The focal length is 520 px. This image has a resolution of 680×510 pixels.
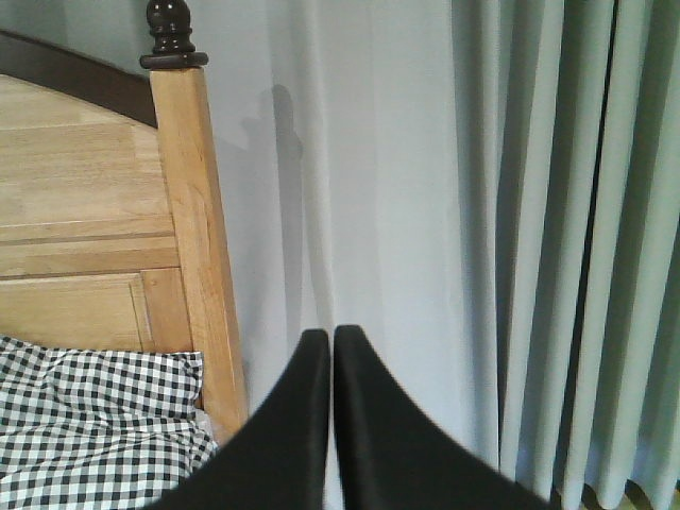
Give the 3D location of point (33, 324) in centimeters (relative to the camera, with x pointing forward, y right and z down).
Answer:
(75.6, -42.1, 13.0)

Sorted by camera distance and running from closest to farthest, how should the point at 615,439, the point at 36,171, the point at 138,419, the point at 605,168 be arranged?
the point at 36,171 < the point at 138,419 < the point at 605,168 < the point at 615,439

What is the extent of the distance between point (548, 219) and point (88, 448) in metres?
0.81

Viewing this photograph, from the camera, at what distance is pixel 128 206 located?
74.6cm

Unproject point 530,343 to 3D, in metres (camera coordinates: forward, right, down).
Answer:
(1.019, 0.384, 0.213)

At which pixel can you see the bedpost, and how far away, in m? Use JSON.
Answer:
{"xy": [197, 244], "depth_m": 0.750}

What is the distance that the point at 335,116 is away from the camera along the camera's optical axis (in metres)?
0.82

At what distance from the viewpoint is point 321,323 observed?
0.95 m

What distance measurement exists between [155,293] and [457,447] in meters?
0.75

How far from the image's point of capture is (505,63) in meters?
0.90

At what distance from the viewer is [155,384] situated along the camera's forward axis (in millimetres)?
730

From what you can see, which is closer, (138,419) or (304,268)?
(138,419)

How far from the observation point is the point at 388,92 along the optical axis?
2.761ft

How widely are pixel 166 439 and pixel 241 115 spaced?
49.6 centimetres

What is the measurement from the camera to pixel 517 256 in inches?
36.11

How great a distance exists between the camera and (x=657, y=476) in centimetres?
113.9

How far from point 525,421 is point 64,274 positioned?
36.30 inches

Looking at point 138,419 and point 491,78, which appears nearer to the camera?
point 138,419
